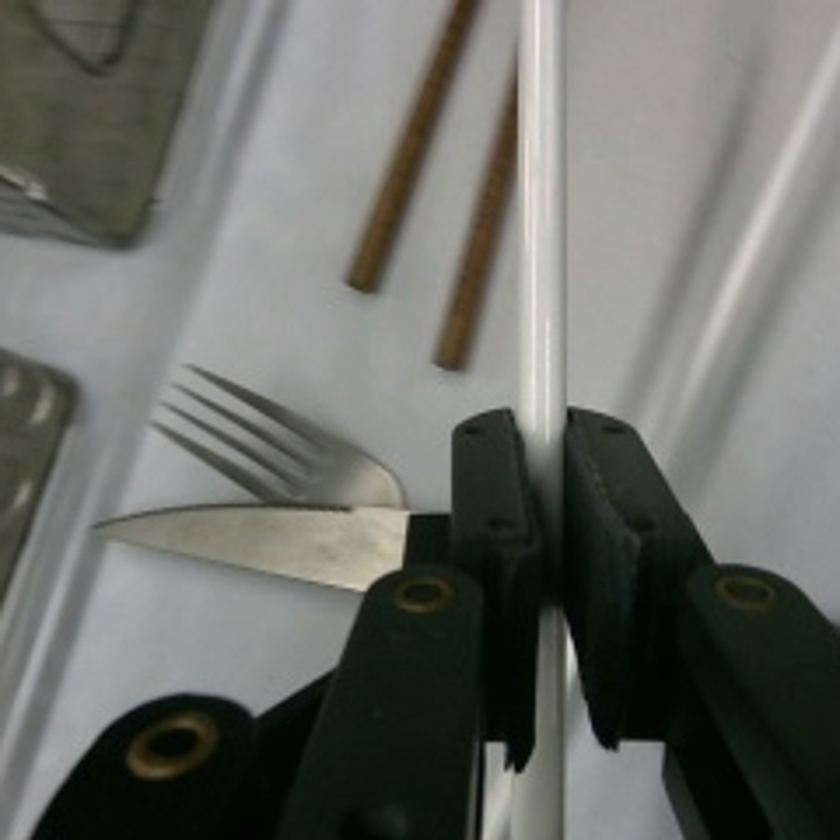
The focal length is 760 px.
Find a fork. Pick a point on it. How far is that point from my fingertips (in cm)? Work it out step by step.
Where the fingertips would meet: pixel (540, 471), depth ≈ 11.4 cm
Fork: pixel (292, 463), depth ≈ 19.6 cm
Ahead = object depth − fingertip depth = 19.6 − 11.4 = 8.2 cm
Right of the fingertips ≈ -5.7 cm
Down from the fingertips ≈ 0.4 cm
Straight-line distance = √(ahead² + right² + down²) = √(8.2² + (-5.7)² + 0.4²) = 10.0 cm
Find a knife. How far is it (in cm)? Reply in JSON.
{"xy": [334, 547], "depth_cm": 18.2}
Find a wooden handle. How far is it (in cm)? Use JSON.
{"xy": [386, 218], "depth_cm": 20.1}
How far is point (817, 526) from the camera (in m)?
0.167
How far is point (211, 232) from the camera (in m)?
0.215
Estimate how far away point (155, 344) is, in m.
0.212
